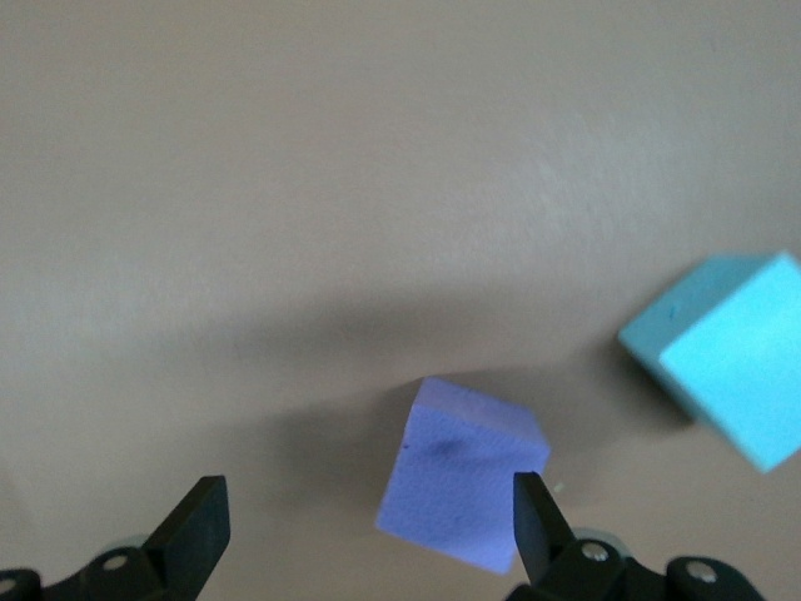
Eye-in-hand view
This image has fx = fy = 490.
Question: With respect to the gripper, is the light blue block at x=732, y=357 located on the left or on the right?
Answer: Right.

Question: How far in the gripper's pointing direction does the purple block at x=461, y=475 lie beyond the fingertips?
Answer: 35 millimeters.

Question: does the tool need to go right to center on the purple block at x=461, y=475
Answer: Yes.

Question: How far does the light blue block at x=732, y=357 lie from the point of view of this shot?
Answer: 185 millimeters.

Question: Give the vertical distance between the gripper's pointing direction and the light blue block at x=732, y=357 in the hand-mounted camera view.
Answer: 36 millimeters up.

